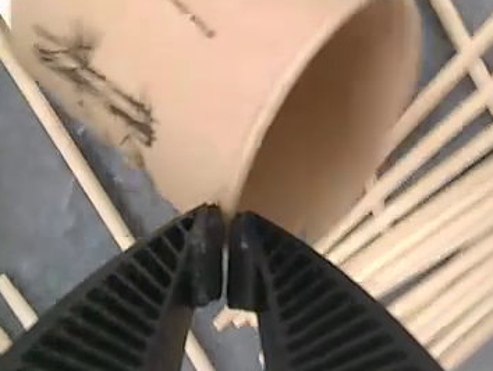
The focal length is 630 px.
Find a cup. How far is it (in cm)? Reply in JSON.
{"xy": [194, 57], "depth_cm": 14.1}
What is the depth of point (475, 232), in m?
0.23
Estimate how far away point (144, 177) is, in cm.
22.3
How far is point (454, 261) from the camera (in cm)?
23.3
